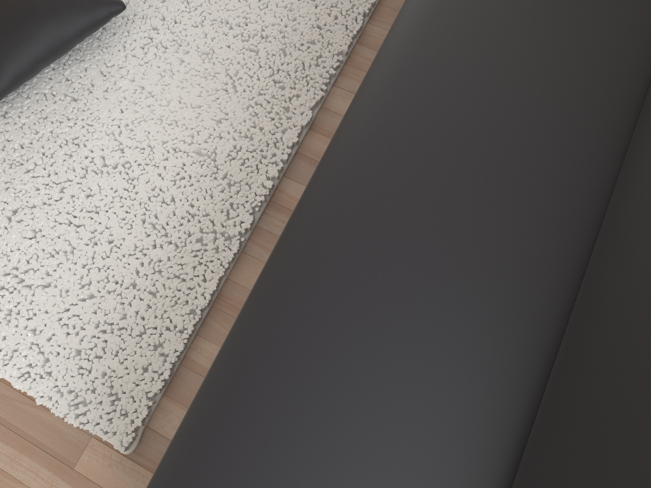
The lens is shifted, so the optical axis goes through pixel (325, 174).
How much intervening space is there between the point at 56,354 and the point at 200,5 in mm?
1162

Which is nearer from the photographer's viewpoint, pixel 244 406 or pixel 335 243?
pixel 244 406

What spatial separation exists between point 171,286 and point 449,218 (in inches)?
32.7

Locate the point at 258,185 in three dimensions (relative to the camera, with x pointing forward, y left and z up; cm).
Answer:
(164, 20, -3)

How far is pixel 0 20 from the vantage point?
1689 millimetres

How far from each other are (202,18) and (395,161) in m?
1.02

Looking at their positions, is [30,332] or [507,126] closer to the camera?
[507,126]

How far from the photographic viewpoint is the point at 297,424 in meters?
1.00

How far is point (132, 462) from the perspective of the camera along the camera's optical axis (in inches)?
56.4

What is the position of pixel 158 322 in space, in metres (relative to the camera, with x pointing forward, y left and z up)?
(1.52, 0.45, -0.40)

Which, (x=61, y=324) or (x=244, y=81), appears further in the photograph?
(x=244, y=81)

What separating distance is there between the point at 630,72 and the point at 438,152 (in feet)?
1.51

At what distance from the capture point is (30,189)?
168 cm

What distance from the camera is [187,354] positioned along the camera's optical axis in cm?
152

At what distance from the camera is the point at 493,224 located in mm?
1107

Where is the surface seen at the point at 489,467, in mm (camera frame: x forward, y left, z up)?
(959, -281, -502)

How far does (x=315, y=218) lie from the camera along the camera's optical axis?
1139 mm

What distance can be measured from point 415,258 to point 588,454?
1.38ft

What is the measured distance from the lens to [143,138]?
1.72 metres

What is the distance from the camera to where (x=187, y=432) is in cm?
102

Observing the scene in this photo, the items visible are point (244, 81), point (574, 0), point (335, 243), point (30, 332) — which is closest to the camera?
point (335, 243)

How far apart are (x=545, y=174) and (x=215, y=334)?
3.13ft

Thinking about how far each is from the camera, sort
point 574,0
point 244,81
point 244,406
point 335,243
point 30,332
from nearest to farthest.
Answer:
point 244,406 → point 335,243 → point 574,0 → point 30,332 → point 244,81
